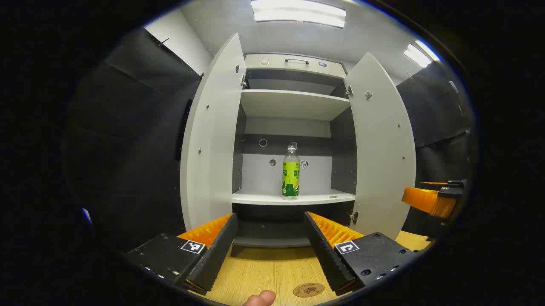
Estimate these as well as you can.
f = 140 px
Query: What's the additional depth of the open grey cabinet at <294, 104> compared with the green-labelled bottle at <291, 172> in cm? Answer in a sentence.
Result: Along the viewing axis, the open grey cabinet at <294, 104> lies beyond the green-labelled bottle at <291, 172> by 11.5 centimetres.
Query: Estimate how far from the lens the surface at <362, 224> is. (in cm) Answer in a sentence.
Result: The scene depth at the surface at <362, 224> is 34.7 centimetres.
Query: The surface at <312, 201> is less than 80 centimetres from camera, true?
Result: yes
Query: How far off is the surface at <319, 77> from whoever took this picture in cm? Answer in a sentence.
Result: The range from the camera to the surface at <319, 77> is 51.6 centimetres.
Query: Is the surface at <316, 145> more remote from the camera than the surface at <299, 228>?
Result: yes
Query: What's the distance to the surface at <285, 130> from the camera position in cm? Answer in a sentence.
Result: The range from the camera to the surface at <285, 130> is 69.2 centimetres.
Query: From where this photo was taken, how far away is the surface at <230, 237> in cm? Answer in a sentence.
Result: Looking through the camera, the surface at <230, 237> is about 11.6 centimetres away.
